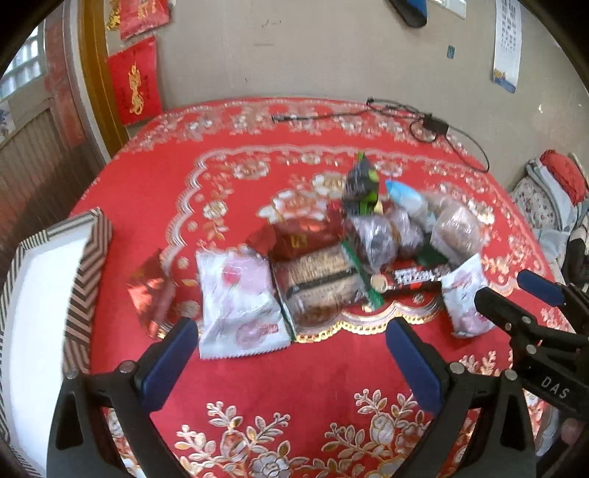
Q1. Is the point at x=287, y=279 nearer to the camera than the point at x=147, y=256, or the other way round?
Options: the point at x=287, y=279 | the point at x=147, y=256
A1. the point at x=287, y=279

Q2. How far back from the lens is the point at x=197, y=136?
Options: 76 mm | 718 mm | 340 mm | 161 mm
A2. 340 mm

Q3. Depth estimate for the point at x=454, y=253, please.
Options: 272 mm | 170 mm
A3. 170 mm

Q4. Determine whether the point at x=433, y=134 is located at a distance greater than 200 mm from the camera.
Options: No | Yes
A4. Yes

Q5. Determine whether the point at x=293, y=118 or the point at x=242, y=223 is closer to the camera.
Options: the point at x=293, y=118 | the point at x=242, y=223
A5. the point at x=242, y=223

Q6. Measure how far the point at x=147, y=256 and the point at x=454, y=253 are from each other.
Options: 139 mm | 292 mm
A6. 292 mm

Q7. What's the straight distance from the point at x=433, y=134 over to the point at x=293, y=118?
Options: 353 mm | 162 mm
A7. 353 mm

